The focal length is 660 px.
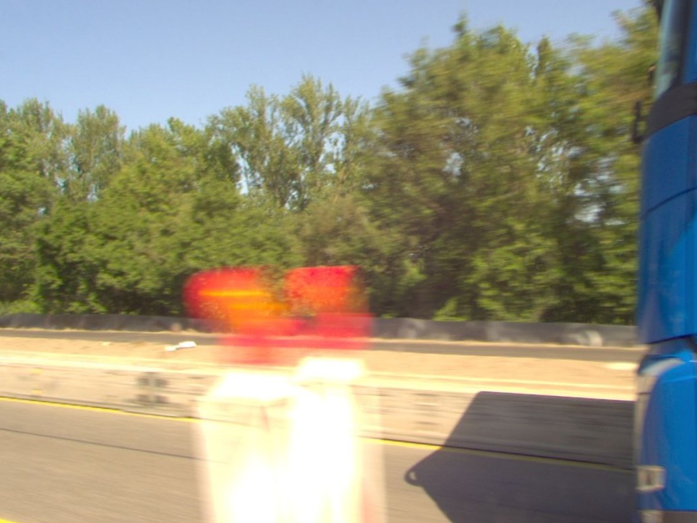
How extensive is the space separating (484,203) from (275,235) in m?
8.52

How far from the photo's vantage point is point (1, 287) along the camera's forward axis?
33.2m

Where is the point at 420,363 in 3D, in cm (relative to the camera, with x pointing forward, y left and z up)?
(1160, -130, -175)

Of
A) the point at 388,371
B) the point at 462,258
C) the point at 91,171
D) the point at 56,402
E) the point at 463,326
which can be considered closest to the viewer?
the point at 56,402

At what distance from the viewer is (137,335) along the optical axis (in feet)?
62.1

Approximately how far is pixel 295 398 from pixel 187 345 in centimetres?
842

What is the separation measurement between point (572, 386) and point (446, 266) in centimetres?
999

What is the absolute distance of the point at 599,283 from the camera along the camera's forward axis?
1499cm

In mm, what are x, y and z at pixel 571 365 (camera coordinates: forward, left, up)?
(10577, -3672, -1646)

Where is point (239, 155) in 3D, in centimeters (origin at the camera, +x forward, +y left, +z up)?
(6883, 1120, 1052)

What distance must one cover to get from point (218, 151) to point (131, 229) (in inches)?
1411

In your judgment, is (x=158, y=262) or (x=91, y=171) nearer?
(x=158, y=262)

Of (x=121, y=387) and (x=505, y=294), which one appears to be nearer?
(x=121, y=387)

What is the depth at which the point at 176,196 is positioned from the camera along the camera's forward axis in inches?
1207

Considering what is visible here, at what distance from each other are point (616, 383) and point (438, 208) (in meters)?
8.87

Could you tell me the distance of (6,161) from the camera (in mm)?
30847

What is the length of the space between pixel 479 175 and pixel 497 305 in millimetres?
3298

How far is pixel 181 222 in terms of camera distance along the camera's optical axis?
25.4 meters

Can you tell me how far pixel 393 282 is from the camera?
2270 cm

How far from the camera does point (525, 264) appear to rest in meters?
15.7

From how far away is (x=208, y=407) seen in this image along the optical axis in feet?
25.3

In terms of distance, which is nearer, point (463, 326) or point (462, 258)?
point (463, 326)

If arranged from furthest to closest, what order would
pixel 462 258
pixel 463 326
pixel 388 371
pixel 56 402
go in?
pixel 462 258 > pixel 463 326 > pixel 388 371 > pixel 56 402
